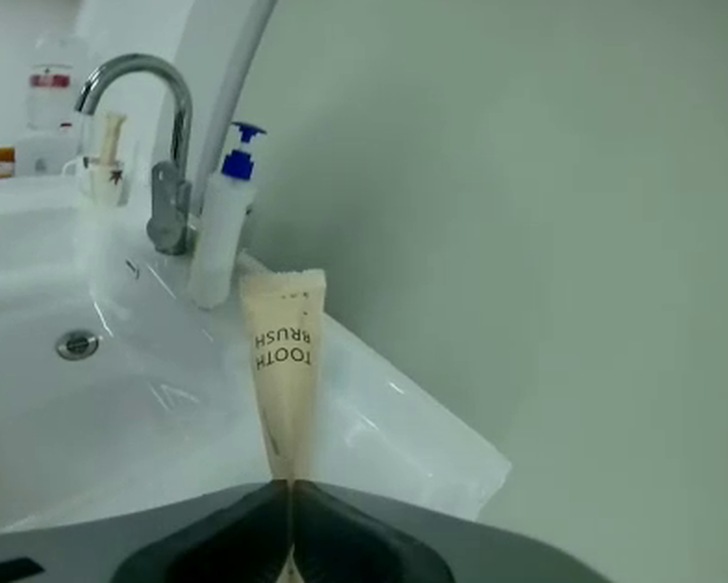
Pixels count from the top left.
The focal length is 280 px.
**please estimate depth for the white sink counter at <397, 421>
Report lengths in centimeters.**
25.8 centimeters.

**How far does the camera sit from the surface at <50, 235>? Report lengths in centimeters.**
33.8 centimeters.

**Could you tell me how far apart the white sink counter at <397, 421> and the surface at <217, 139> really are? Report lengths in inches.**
26.5 inches.

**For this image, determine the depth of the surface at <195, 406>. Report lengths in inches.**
9.9 inches.

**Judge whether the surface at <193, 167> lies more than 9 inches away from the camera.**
Yes.

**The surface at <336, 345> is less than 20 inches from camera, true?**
Yes.

